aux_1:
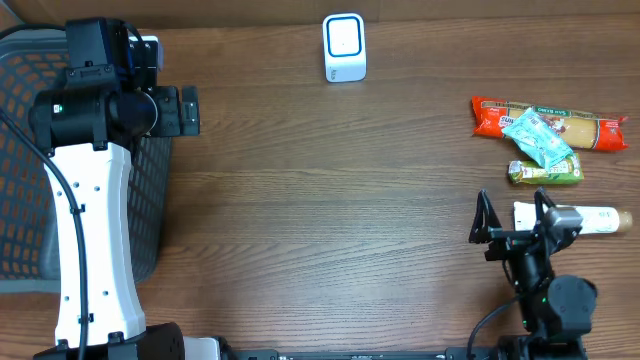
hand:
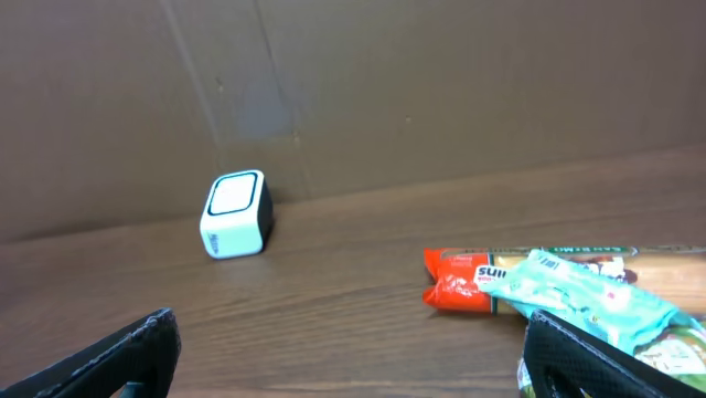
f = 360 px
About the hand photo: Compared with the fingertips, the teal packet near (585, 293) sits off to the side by 187 millimetres to the right.
